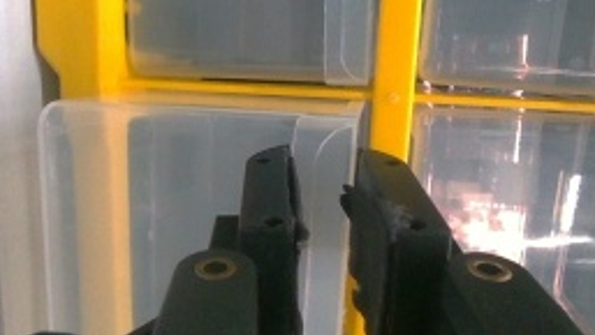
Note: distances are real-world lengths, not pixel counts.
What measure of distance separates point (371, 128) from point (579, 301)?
83 millimetres

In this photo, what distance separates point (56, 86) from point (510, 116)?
147 mm

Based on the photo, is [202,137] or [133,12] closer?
[202,137]

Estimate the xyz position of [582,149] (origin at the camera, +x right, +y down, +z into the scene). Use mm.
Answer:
(81, -5, 148)

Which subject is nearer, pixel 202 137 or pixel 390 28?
pixel 202 137

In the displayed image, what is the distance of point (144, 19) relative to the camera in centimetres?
16.1

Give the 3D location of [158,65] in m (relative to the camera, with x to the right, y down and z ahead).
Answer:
(-0.046, -0.034, 0.164)

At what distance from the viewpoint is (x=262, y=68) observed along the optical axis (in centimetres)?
15.7

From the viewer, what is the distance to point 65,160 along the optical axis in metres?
0.117

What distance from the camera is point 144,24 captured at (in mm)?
162

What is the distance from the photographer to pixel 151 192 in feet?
0.379

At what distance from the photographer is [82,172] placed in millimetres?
116

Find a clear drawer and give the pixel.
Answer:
(186, 222)

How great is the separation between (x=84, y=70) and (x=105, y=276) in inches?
2.68

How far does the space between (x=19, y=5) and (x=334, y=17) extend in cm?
9.5

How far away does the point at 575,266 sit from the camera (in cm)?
15.5

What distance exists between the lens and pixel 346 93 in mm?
152
